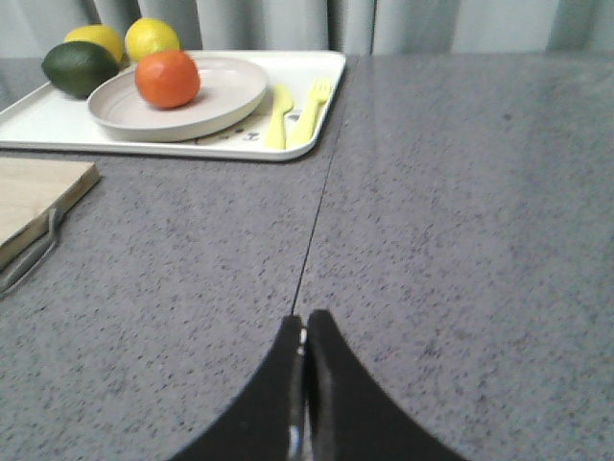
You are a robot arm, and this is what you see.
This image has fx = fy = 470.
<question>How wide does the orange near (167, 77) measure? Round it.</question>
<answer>About 3 inches.</answer>
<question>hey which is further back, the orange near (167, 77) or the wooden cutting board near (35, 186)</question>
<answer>My answer is the orange.</answer>
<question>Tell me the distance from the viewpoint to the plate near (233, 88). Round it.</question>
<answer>I'd estimate 23 inches.</answer>
